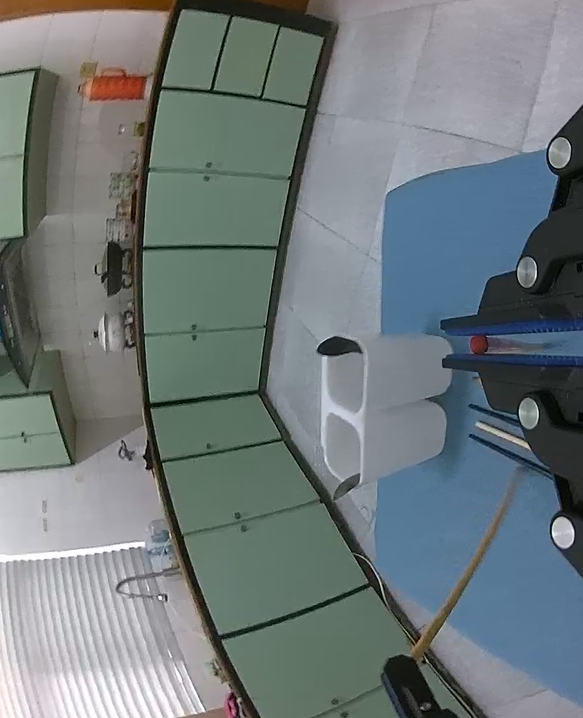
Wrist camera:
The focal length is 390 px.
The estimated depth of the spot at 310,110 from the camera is 1.545 meters.
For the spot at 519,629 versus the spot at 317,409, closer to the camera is the spot at 519,629.
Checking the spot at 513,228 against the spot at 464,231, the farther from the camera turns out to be the spot at 464,231.
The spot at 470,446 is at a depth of 0.371 meters.
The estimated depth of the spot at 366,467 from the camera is 0.349 meters.
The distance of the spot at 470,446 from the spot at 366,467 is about 0.122 meters.
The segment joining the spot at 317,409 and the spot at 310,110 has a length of 1.426 meters.
